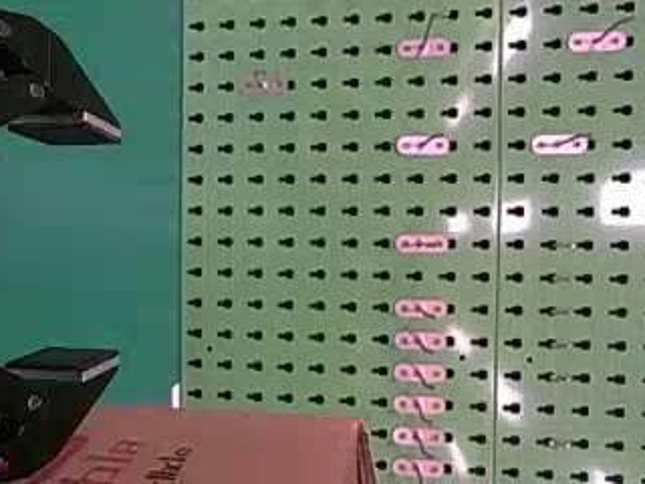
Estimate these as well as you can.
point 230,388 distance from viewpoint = 68.0 centimetres
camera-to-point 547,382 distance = 65.2 centimetres
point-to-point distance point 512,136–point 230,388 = 57.7 centimetres
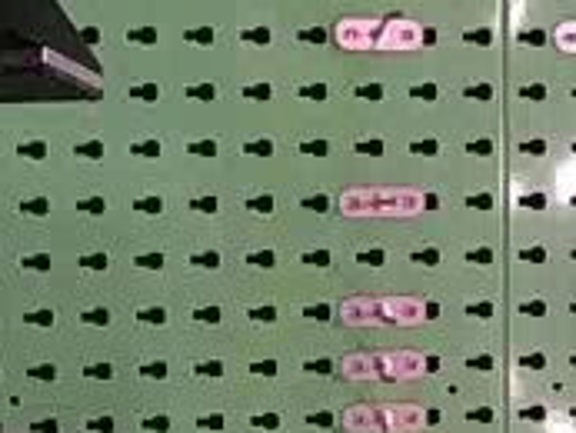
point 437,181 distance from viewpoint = 63.6 centimetres
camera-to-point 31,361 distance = 67.0 centimetres
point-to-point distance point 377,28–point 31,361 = 42.4 centimetres
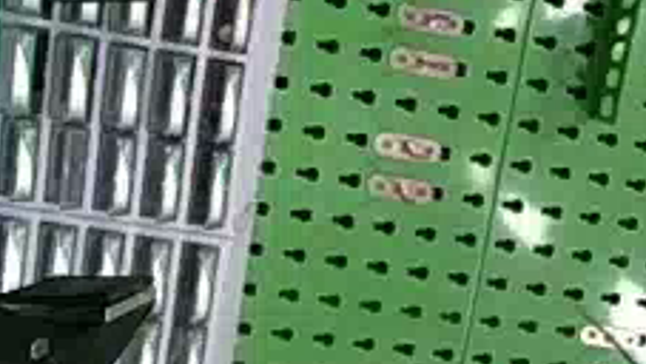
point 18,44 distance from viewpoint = 57.5 centimetres
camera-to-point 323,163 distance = 72.6 centimetres
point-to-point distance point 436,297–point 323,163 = 21.5 centimetres
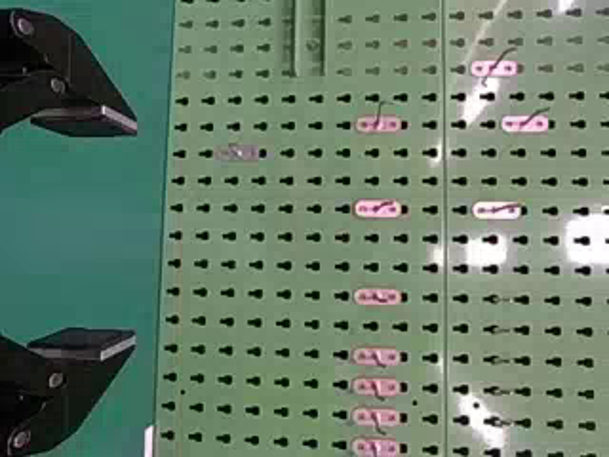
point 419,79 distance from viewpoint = 71.3 centimetres
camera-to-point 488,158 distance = 68.6 centimetres
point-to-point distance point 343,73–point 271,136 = 17.1 centimetres
